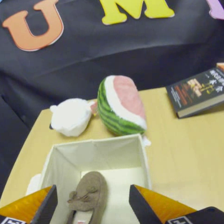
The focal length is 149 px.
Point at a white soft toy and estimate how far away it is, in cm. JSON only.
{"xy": [70, 116], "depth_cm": 49.2}
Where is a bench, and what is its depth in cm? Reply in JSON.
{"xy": [203, 162], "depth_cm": 31.2}
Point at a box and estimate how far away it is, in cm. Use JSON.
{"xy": [62, 160], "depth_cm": 30.9}
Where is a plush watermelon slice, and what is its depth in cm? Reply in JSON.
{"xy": [120, 104], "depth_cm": 41.5}
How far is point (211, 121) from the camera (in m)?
0.401
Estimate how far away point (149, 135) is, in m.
0.454
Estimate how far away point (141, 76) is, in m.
0.700
